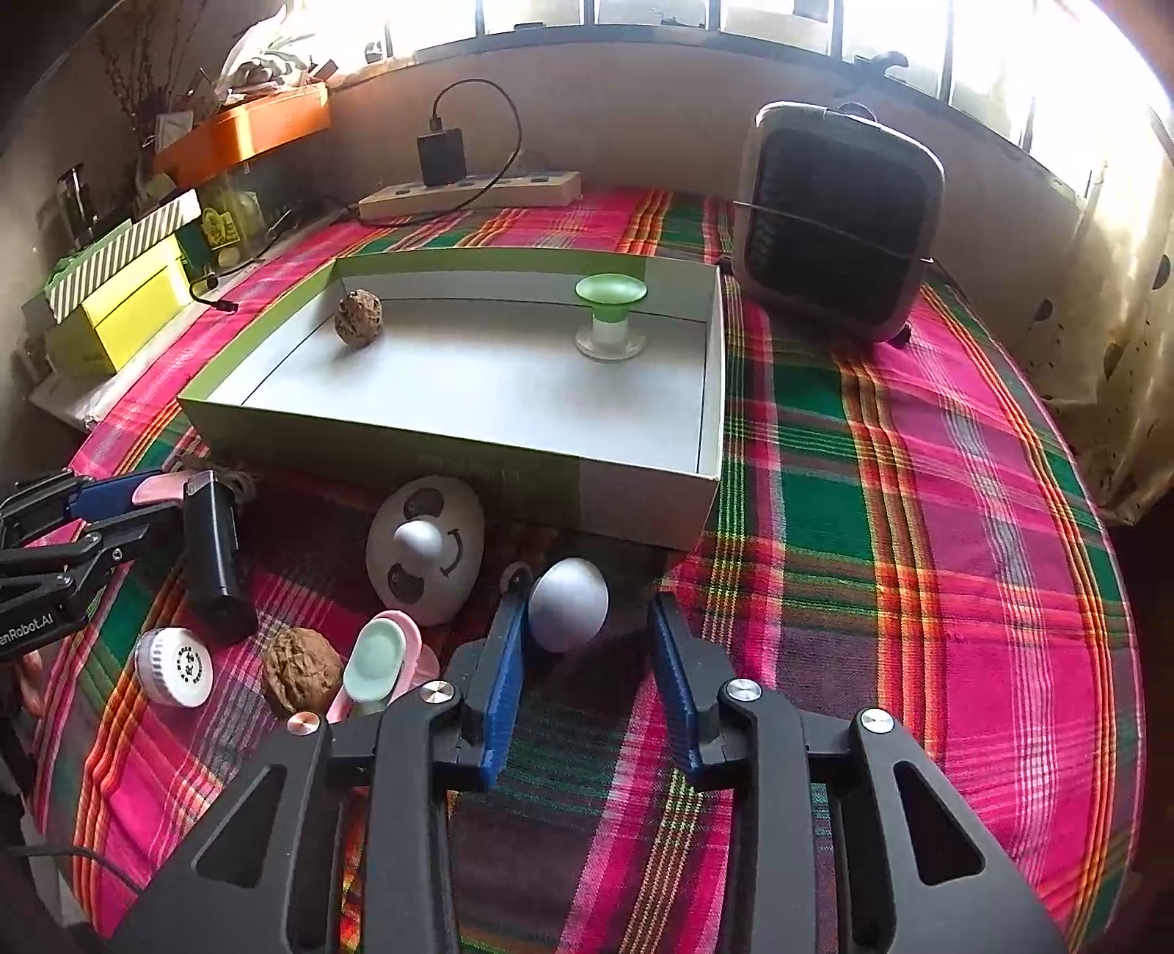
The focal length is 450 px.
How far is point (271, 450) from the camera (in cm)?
15.8
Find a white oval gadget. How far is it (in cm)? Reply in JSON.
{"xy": [569, 601], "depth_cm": 10.9}
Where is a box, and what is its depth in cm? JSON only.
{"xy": [475, 382], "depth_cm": 19.8}
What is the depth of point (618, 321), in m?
0.197
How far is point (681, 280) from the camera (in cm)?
21.2
